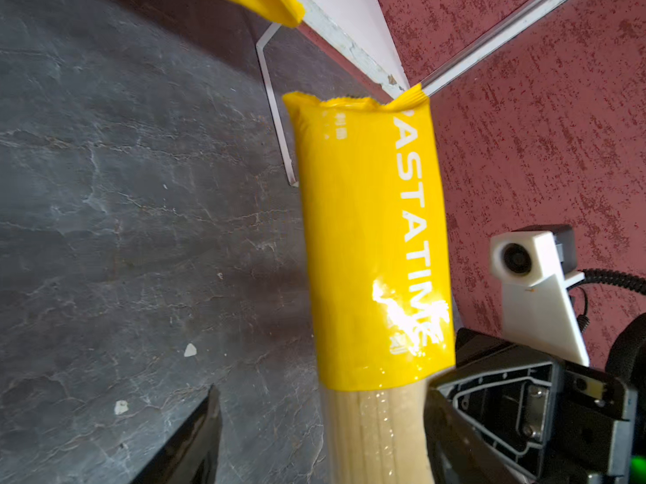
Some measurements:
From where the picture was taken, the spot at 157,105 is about 257mm away.
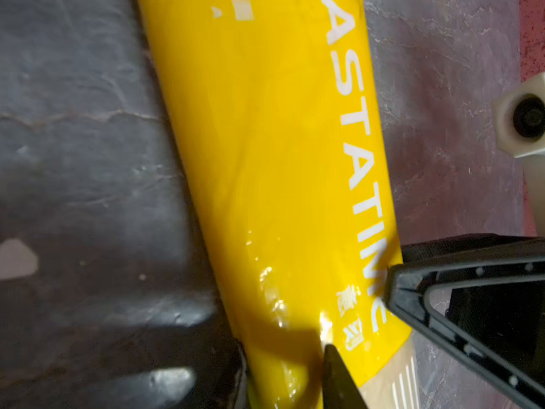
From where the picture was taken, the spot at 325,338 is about 96mm away.
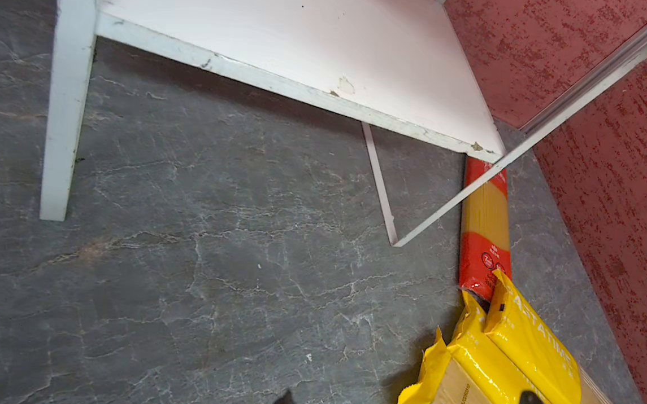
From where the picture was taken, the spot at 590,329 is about 531mm away.
